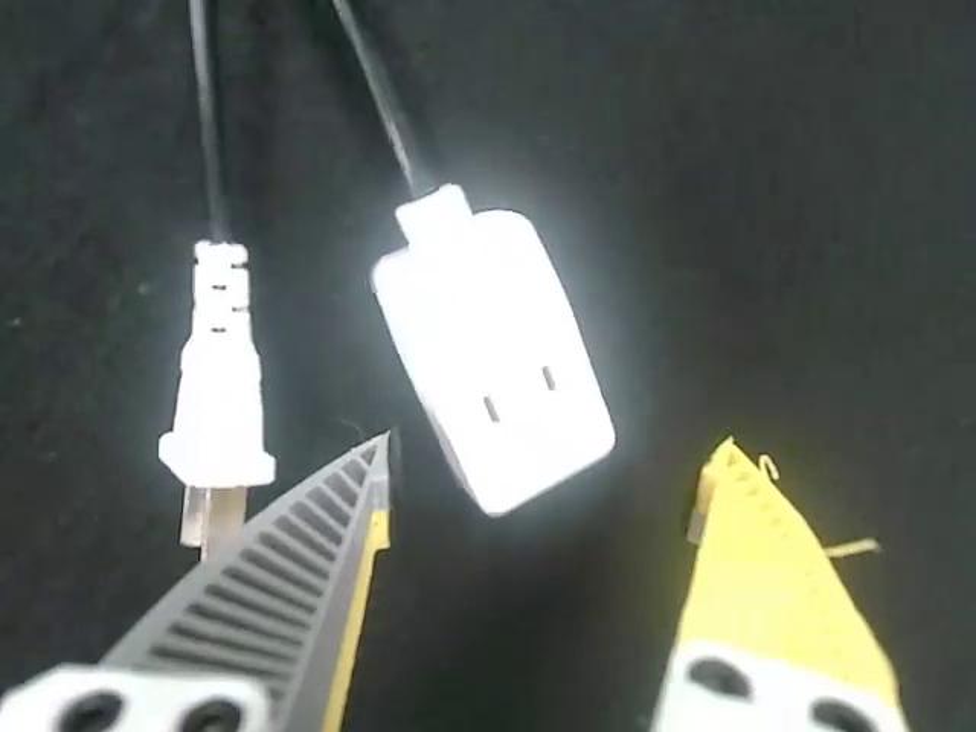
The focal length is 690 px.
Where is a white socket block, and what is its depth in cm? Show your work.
Location: (488, 351)
Endpoints: (424, 196), (555, 485)
Size in the image = sqrt((555 - 424)^2 + (485 - 196)^2) = 317 px
True size ≈ 5.8 cm
Depth = focal length * true size / size in the image = 690 * 5.8 / 317 = 12.6 cm
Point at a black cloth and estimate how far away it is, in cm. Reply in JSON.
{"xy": [793, 183], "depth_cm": 15.0}
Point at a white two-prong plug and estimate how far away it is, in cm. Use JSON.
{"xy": [218, 403], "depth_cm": 11.7}
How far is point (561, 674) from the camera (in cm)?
16.1
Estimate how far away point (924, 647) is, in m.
0.19
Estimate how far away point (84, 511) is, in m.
0.13
